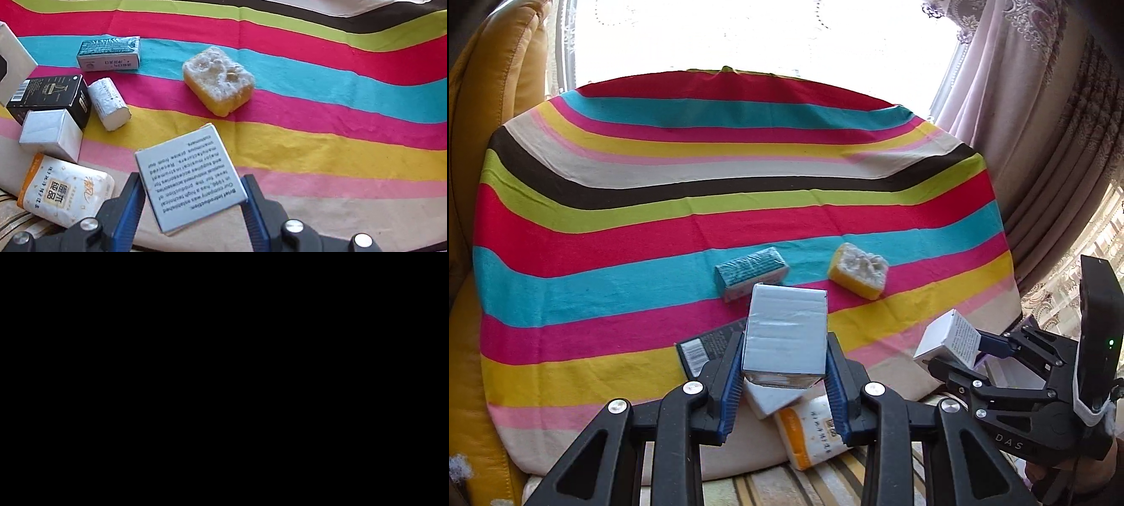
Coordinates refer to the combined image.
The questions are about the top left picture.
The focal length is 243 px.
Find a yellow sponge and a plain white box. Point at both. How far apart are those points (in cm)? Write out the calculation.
Yellow sponge: pixel (217, 78), depth ≈ 21.8 cm
Plain white box: pixel (51, 134), depth ≈ 17.1 cm
Gap in the image plane ≈ 14.5 cm
Depth gap = 21.8 - 17.1 = 4.7 cm
Distance = √(gap in the image plane² + depth gap²) = √(14.5² + 4.7²) = 15.2 cm
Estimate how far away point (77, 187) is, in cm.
16.0
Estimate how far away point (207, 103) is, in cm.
22.4
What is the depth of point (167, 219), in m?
0.094
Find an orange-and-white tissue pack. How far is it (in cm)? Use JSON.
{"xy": [68, 190], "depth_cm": 15.8}
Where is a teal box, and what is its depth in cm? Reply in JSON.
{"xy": [109, 52], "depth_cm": 24.2}
